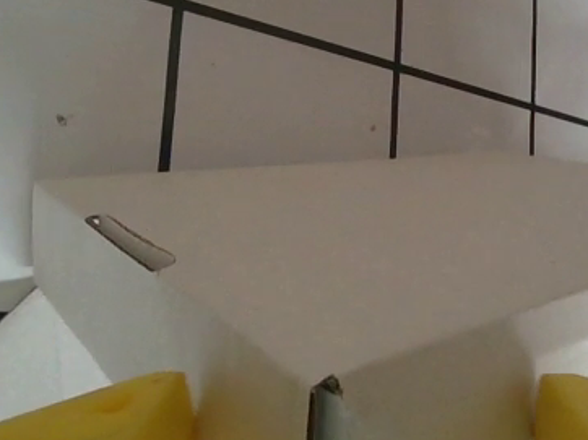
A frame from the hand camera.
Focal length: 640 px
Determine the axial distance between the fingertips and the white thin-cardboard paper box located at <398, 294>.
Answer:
0.010 metres forward.
